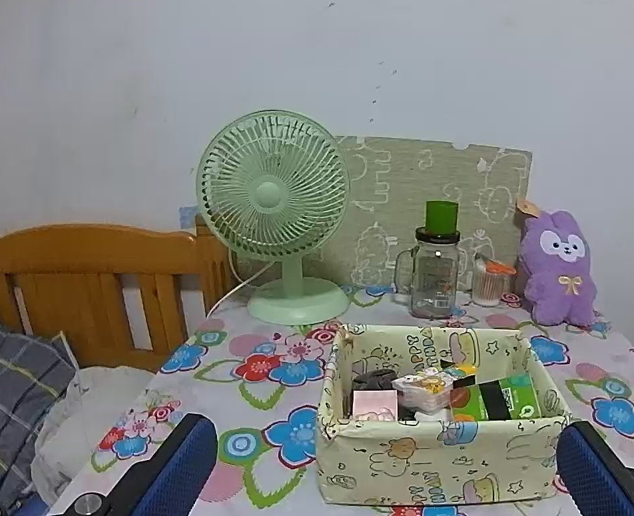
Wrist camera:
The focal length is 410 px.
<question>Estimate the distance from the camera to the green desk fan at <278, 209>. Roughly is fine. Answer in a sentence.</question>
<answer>It's roughly 0.55 m from the lens.</answer>
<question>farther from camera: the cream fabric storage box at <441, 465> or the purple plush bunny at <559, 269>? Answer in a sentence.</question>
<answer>The purple plush bunny is more distant.</answer>
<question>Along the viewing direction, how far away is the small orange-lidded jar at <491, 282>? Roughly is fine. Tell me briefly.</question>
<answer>Approximately 0.67 m.</answer>
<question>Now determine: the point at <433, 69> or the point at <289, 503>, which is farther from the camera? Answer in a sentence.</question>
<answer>The point at <433, 69> is the more distant one.</answer>
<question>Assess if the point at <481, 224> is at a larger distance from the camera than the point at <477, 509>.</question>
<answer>yes</answer>
